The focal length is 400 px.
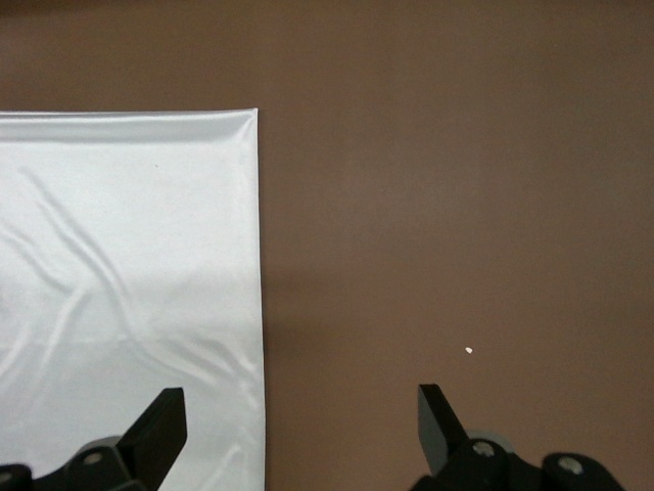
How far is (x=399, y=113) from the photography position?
1.845 feet

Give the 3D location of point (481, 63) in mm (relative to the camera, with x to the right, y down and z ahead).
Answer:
(216, -260, 558)

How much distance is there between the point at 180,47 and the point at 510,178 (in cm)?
50.9

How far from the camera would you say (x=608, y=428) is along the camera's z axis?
57.7cm

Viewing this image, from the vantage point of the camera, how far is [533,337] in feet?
1.879

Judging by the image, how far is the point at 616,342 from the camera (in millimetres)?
572

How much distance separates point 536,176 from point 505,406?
1.110 feet

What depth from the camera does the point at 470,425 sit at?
1.898ft

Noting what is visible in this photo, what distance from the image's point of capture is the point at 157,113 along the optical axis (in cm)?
56.6

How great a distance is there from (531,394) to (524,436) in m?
0.064

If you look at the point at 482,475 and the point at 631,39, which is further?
the point at 631,39

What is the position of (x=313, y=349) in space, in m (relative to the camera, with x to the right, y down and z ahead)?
(-0.024, 0.149, 0.577)

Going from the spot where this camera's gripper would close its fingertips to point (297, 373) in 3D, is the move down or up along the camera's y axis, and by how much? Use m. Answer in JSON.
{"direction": "down", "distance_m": 0.126}

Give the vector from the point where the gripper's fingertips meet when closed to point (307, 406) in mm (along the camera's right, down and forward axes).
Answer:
(-22, 175, 417)

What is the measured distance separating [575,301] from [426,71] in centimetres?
39.6

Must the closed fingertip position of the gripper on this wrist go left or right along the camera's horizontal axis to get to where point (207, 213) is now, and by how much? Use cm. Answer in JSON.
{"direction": "left", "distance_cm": 16.5}

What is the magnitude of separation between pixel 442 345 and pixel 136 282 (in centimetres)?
45.7

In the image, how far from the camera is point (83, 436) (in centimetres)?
58.3

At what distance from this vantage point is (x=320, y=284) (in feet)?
1.881

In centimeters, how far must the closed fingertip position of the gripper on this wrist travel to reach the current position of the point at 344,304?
41.2

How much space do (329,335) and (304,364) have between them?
2.28 inches

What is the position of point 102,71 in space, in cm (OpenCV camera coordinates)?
(-32.7, -25.4, 56.4)

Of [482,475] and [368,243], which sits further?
[368,243]

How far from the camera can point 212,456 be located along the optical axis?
0.583 metres
